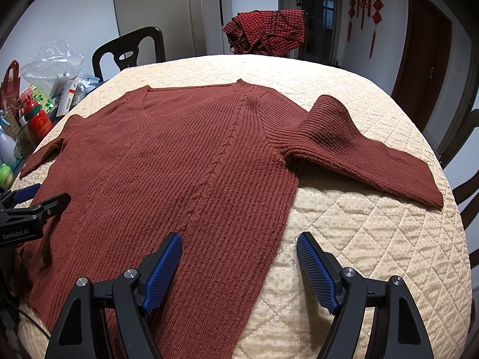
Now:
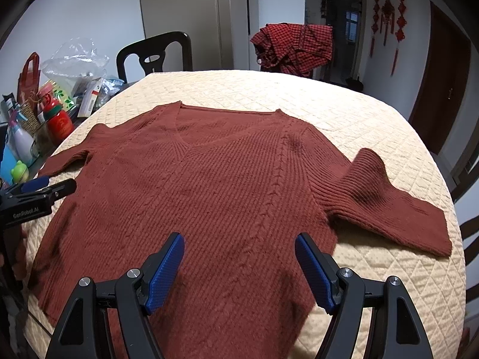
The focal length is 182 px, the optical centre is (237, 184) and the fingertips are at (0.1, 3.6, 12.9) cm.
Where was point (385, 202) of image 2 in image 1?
[354, 148]
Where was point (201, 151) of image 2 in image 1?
[162, 121]
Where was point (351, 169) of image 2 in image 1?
[308, 114]
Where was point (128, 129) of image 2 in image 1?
[100, 115]
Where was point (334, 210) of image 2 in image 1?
[290, 150]
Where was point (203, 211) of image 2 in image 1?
[157, 168]
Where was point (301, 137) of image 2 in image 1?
[259, 98]
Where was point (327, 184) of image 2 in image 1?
[283, 131]
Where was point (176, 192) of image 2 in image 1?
[135, 156]
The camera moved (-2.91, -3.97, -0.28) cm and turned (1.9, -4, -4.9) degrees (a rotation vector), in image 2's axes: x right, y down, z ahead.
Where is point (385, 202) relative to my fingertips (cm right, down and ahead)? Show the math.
In image 1: (354, 148)
Lens distortion: too large to triangulate
Depth by eye ~ 14.8 cm
Right of the camera ~ 16.0 cm
Down from the camera ~ 1.9 cm
Offset = (right, down, depth) - fingertips = (16.0, 1.9, 14.8) - (0.1, 3.6, 12.9) = (15.9, -1.7, 1.9) cm
Would the fingertips close on that exact spot? no
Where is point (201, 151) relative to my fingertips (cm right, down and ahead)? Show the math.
In image 1: (162, 121)
Lens distortion: too large to triangulate
Depth by eye ~ 21.5 cm
Right of the camera = (x - centre x) * depth / focal length = (201 - 237) * 21.5 / 182 = -4.3 cm
Down from the camera = (y - centre y) * depth / focal length = (151 - 184) * 21.5 / 182 = -3.9 cm
Offset = (right, down, depth) - fingertips = (-4.3, -3.9, 21.5) - (0.1, 3.6, 12.9) = (-4.4, -7.5, 8.6) cm
Would the fingertips close on that exact spot? no
